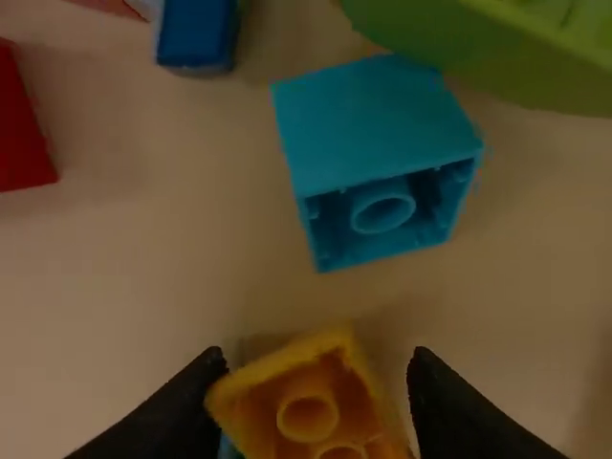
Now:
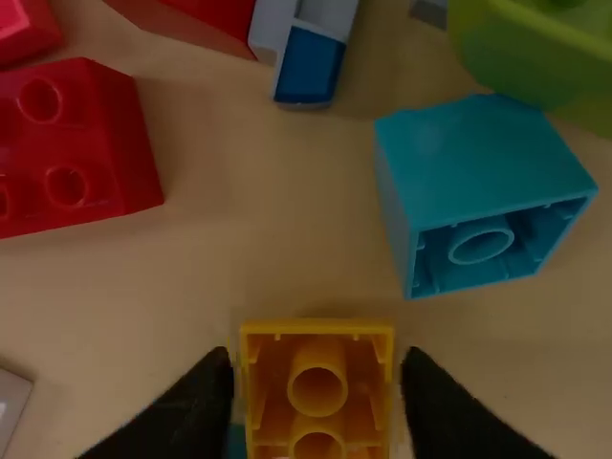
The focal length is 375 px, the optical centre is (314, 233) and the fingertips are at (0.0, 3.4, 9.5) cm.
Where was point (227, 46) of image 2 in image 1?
[104, 3]
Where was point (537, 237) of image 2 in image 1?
[443, 202]
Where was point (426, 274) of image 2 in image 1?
[338, 247]
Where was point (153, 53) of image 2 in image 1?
[27, 13]
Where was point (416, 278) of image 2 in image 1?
[322, 249]
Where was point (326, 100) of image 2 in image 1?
[218, 63]
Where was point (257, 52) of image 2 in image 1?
[138, 8]
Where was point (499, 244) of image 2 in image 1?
[403, 211]
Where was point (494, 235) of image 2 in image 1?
[396, 202]
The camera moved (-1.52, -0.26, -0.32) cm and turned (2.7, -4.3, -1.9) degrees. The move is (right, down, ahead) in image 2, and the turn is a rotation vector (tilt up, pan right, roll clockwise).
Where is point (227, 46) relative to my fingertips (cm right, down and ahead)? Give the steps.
Match in image 1: (104, 3)
Lens distortion: small
With the camera's turn undone = (104, 3) rotated by (-2.7, 4.3, 1.9) degrees = (151, 29)
Shift in x = 151 − 227 = -76 px
Pixels from centre = 151 − 314 = -163 px
Depth = (focal length × move right − pixels from centre × move ahead) ÷ shift = (375 × (-1.52) − (-163) × (-0.32)) ÷ (-76) = (-570 − 52.16) ÷ (-76) = -622.16 ÷ (-76) = 8.2 cm
Right of the camera = (x − centre x) × depth ÷ focal length = (227 − 314) × 8.2 ÷ 375 = -1.9 cm
Down from the camera = (y − centre y) × depth ÷ focal length = (46 − 233) × 8.2 ÷ 375 = -4.1 cm
Offset = (right, down, depth) − fingertips = (-1.9, -4.1, 8.2) − (0.0, 3.4, 9.5) = (-1.9, -7.5, -1.3) cm
If I closed now, would that point be between the fingertips? no
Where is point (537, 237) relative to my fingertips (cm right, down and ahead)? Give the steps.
Match in image 1: (443, 202)
Lens distortion: small
With the camera's turn undone = (443, 202) rotated by (-2.7, 4.3, 1.9) degrees = (476, 224)
Shift in x = 476 − 537 = -61 px
Pixels from centre = 476 − 314 = 162 px
Depth = (focal length × move right − pixels from centre × move ahead) ÷ shift = (375 × (-1.52) − 162 × (-0.32)) ÷ (-61) = (-570 − (-51.84)) ÷ (-61) = -518.16 ÷ (-61) = 8.5 cm
Right of the camera = (x − centre x) × depth ÷ focal length = (537 − 314) × 8.5 ÷ 375 = 5.1 cm
Down from the camera = (y − centre y) × depth ÷ focal length = (237 − 233) × 8.5 ÷ 375 = 0.1 cm
Offset = (right, down, depth) − fingertips = (5.1, 0.1, 8.5) − (0.0, 3.4, 9.5) = (5.1, -3.3, -1.0) cm
If I closed now, would that point be between the fingertips? no
